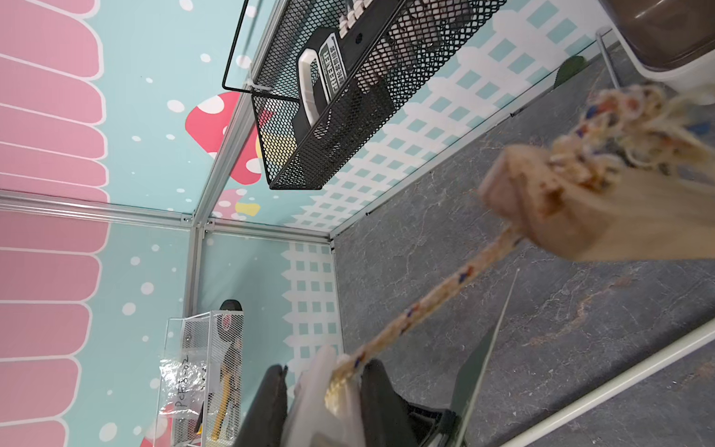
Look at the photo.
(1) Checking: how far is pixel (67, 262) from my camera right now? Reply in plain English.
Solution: The photo places pixel (67, 262) at a depth of 64.6 centimetres.
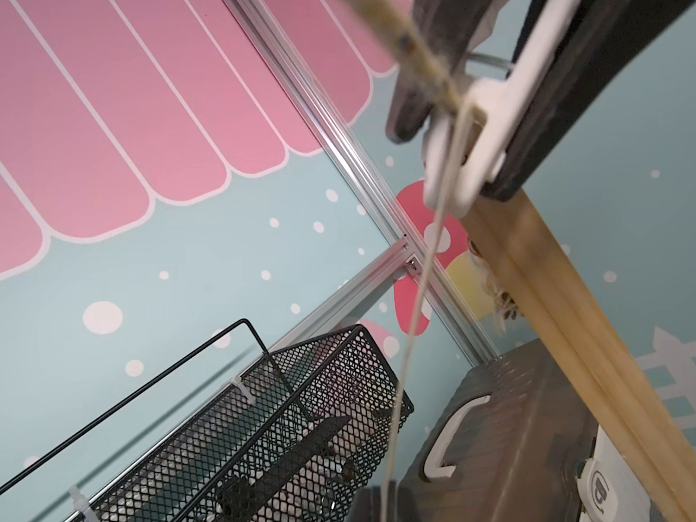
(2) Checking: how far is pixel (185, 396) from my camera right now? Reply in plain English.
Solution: The photo places pixel (185, 396) at a depth of 39.8 centimetres.
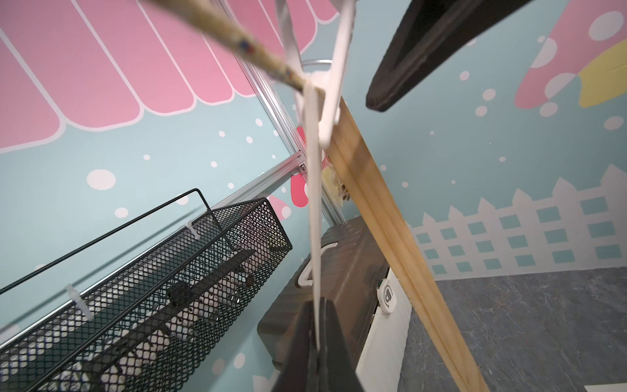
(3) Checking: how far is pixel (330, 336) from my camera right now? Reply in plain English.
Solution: The photo places pixel (330, 336) at a depth of 7.2 centimetres.
